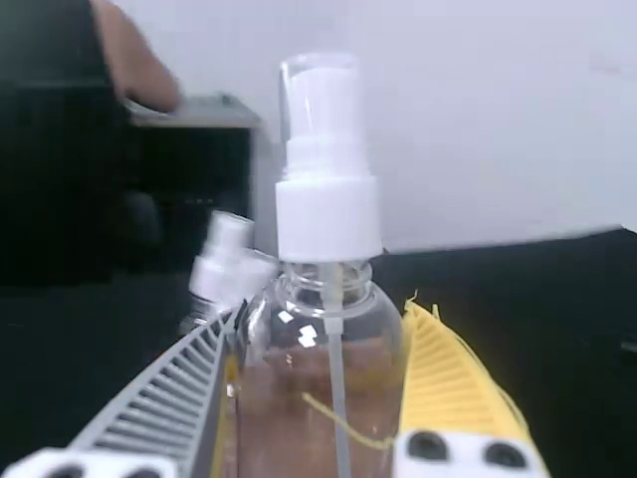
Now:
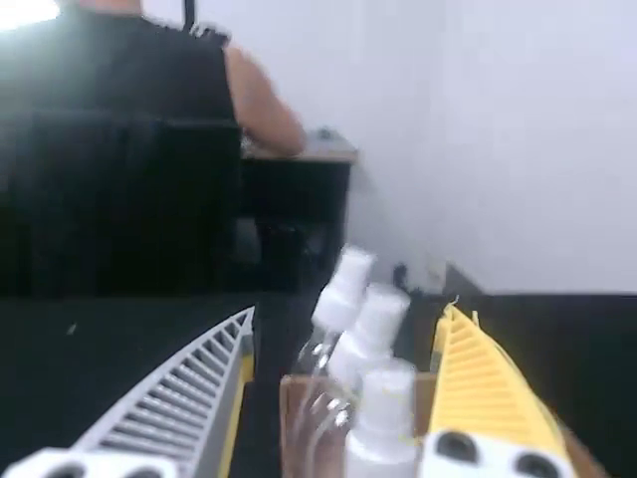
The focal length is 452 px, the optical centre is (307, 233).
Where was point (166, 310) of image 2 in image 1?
[49, 302]
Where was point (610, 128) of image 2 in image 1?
[488, 90]
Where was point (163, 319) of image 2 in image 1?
[46, 312]
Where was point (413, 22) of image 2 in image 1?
out of view
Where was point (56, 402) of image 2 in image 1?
out of view
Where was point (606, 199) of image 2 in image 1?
[487, 157]
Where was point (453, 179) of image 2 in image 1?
hidden
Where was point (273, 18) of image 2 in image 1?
out of view
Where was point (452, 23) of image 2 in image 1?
out of view
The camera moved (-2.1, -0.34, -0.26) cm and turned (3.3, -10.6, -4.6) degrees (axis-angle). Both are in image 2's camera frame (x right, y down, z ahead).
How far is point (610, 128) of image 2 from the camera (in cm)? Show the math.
Same point in image 1: (488, 90)
Lens distortion: small
Corrected for the turn = (488, 90) rotated by (-3.3, 10.6, 4.6) degrees = (601, 125)
Disparity in x = 601 - 610 = -9 px, too small to triangulate
Estimated depth: about 85.6 cm
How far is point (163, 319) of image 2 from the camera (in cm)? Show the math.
Same point in image 1: (46, 312)
Lens distortion: small
Corrected for the turn = (46, 312) rotated by (-3.3, 10.6, 4.6) degrees = (140, 315)
Disparity in x = 140 - 163 = -23 px
Pixels from centre = 140 - 307 = -167 px
Depth = (focal length * move right - pixels from centre * move ahead) / disparity = (452 * (-2.1) - (-167) * (-0.26)) / (-23) = (-949.2 - 43.42) / (-23) = -992.62 / (-23) = 43.2 cm
